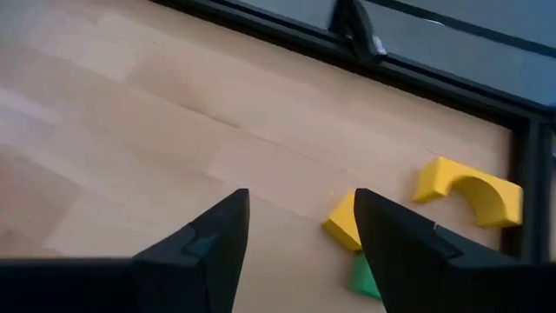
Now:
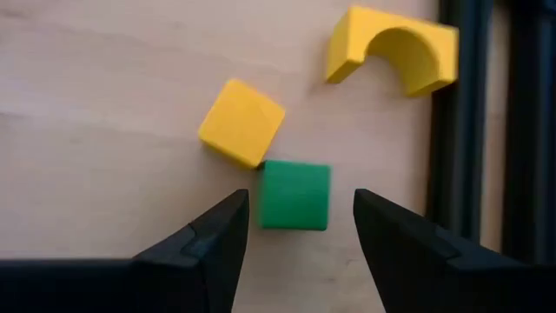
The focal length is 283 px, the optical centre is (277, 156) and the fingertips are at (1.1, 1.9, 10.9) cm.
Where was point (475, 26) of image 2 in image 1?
[538, 189]
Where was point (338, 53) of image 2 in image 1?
[426, 185]
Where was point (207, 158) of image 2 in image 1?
[323, 238]
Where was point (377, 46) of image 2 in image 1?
[459, 187]
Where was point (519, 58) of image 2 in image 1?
out of view
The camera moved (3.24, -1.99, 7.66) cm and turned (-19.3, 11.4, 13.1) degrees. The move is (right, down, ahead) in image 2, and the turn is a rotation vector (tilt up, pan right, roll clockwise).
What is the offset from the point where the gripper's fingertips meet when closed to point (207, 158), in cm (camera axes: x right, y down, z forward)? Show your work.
In image 1: (323, 238)
Lens distortion: small
With the camera's turn undone = (323, 238) rotated by (19.3, -11.4, -13.1) degrees = (272, 135)
Parallax in x = 272 − 207 = 65 px
Pixels from centre = 272 − 277 = -5 px
Depth = (focal length × move right − pixels from centre × move ahead) / parallax = (283 × 3.24 − (-5) × 7.66) / 65 = (916.92 − (-38.3)) / 65 = 955.22 / 65 = 14.7 cm
Right of the camera = (x − centre x) × depth / focal length = (207 − 277) × 14.7 / 283 = -3.6 cm
Down from the camera = (y − centre y) × depth / focal length = (158 − 156) × 14.7 / 283 = 0.1 cm
From the fingertips = (right, down, depth) − fingertips = (-3.6, 0.1, 14.7) − (1.1, 1.9, 10.9) = (-4.7, -1.8, 3.8) cm
Would the fingertips close on that exact spot? no
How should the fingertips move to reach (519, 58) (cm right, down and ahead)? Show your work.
In image 1: out of view, so can't triangulate
Estimated depth ≈ 18.2 cm
Right of the camera ≈ 15.7 cm
Down from the camera ≈ -6.4 cm
From the fingertips = (right, down, depth) − fingertips = (15.7, -6.4, 18.2) − (1.1, 1.9, 10.9) = (14.6, -8.3, 7.3) cm
Would the fingertips close on that exact spot? no
